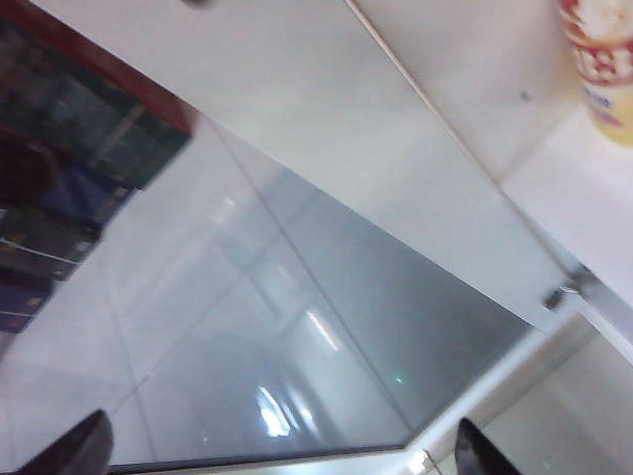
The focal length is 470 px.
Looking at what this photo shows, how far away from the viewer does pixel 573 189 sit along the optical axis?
1.094 feet

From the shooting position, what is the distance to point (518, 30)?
265mm

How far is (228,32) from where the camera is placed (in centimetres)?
18.6

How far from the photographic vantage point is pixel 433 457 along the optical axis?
0.801 meters

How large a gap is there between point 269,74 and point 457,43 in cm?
10.9

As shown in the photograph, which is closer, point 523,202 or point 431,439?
point 523,202

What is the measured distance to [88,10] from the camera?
161mm

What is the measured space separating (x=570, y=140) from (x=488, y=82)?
10.4 centimetres

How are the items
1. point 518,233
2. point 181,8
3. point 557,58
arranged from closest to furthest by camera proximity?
point 181,8 → point 557,58 → point 518,233

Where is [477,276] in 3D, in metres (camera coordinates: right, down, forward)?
(0.156, 0.038, 0.456)

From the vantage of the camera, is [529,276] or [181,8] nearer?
[181,8]

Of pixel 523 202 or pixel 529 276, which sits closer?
pixel 523 202

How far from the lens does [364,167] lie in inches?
10.99

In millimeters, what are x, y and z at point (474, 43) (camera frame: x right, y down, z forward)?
(86, -105, 256)

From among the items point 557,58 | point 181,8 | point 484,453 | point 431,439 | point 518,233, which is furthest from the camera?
point 431,439

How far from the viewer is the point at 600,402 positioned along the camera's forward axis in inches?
27.58

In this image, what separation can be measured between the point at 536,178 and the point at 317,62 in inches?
8.44

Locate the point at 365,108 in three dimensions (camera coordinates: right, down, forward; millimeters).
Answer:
(26, -68, 249)

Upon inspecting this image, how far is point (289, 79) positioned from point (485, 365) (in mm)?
712

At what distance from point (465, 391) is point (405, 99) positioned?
0.662 metres

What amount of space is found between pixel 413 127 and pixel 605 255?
0.523 ft

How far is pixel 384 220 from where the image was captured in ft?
1.058

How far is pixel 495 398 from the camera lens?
0.785m
